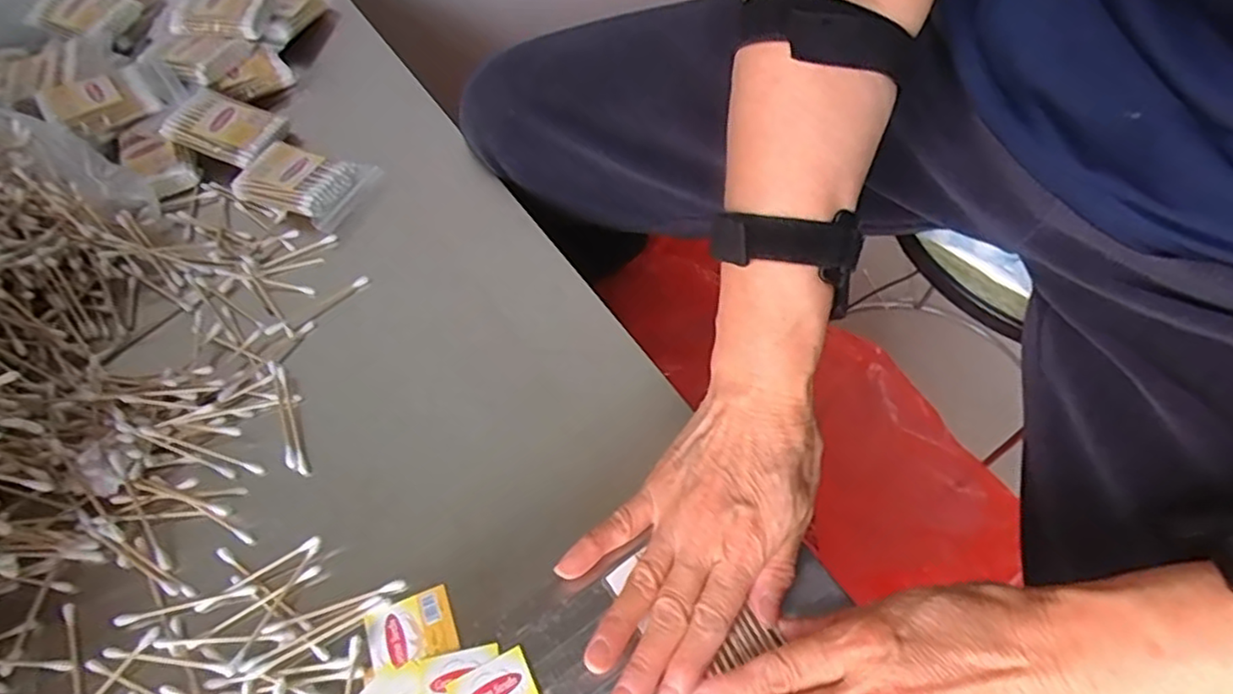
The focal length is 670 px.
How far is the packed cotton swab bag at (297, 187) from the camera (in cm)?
48.9
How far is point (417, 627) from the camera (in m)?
0.339
